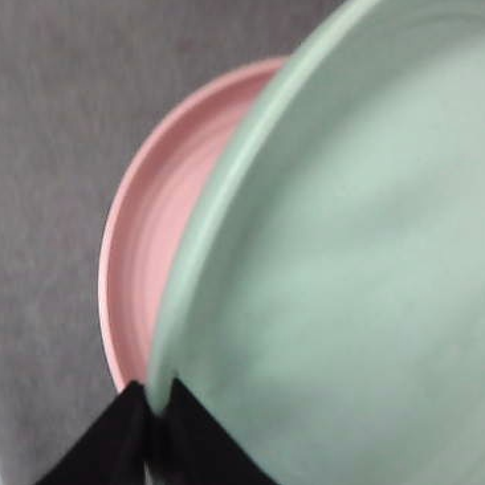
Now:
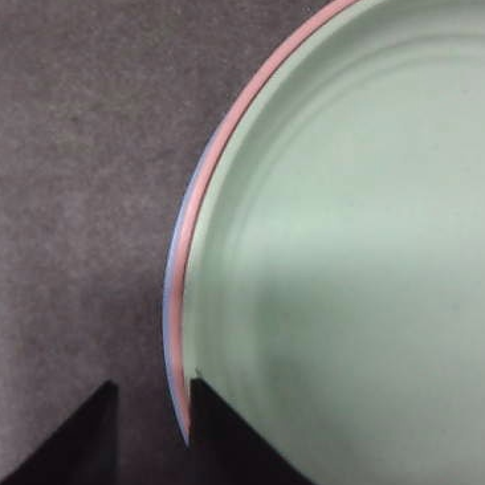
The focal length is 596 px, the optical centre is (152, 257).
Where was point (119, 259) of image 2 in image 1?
[76, 340]
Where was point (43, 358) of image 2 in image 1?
[37, 431]
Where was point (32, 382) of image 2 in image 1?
[33, 452]
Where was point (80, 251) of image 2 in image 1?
[45, 342]
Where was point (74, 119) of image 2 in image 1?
[17, 250]
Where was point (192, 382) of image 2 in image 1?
on the gripper
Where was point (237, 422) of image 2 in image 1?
on the gripper
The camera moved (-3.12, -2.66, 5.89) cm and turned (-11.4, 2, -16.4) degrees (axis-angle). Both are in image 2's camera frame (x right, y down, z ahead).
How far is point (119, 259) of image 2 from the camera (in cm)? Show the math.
Same point in image 1: (76, 340)
Lens distortion: small
With the camera's turn undone = (76, 340) rotated by (11.4, -2, 16.4) degrees = (52, 195)
Parallax in x = 52 - 119 = -67 px
Pixels from centre = 52 - 152 = -100 px
Depth = (focal length · move right - pixels from centre · move ahead) / parallax = (596 · (-3.12) - (-100) · 5.89) / (-67) = (-1859.52 - (-589)) / (-67) = -1270.52 / (-67) = 19.0 cm
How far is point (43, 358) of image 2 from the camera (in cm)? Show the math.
Same point in image 1: (37, 431)
Lens distortion: small
With the camera's turn undone = (37, 431) rotated by (11.4, -2, 16.4) degrees = (-8, 269)
Parallax in y = 269 - 358 = -89 px
Pixels from centre = 269 - 257 = 12 px
Depth = (focal length · move down - pixels from centre · move ahead) / parallax = (596 · (-2.66) - 12 · 5.89) / (-89) = (-1585.36 - 70.68) / (-89) = -1656.04 / (-89) = 18.6 cm
